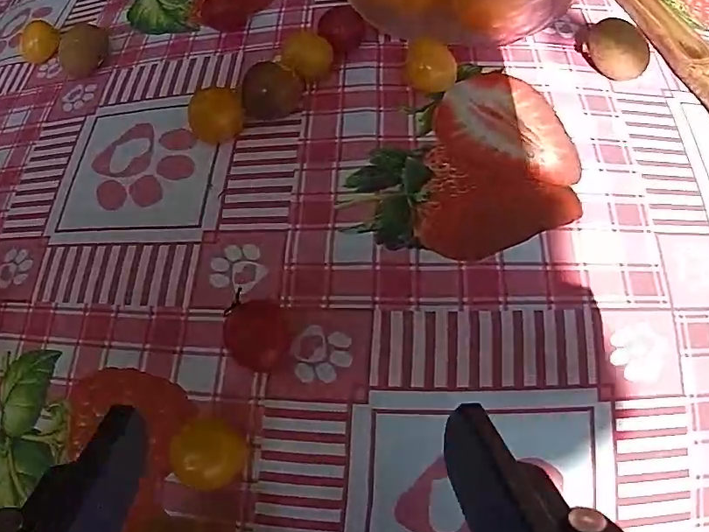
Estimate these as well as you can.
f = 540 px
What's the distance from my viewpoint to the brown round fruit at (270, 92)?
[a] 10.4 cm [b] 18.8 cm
[b] 18.8 cm
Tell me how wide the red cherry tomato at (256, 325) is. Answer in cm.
1.9 cm.
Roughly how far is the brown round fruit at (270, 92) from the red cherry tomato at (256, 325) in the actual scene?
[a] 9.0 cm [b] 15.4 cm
[a] 9.0 cm
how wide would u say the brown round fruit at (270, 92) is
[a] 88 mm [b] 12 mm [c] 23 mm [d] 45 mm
[c] 23 mm
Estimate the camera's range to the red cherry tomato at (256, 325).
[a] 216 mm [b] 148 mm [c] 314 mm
[b] 148 mm
